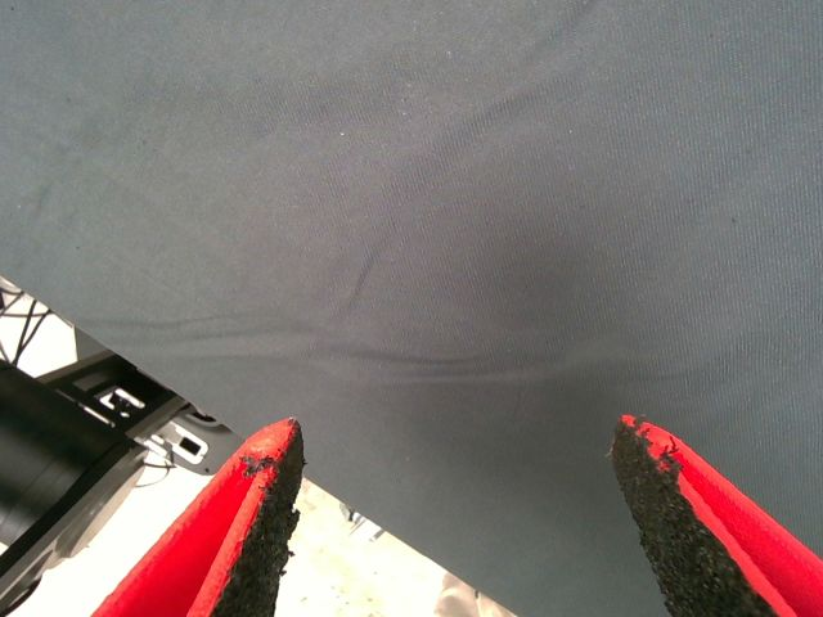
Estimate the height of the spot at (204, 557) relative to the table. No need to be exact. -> 0.13m
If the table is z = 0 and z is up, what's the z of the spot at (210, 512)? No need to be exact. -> 0.12m
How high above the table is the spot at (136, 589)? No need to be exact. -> 0.14m
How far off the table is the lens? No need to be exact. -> 0.18m
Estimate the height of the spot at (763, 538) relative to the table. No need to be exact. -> 0.12m
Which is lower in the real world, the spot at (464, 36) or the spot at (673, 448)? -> The spot at (464, 36)
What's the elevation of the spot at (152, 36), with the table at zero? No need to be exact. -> 0.00m
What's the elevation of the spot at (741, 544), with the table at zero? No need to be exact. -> 0.12m
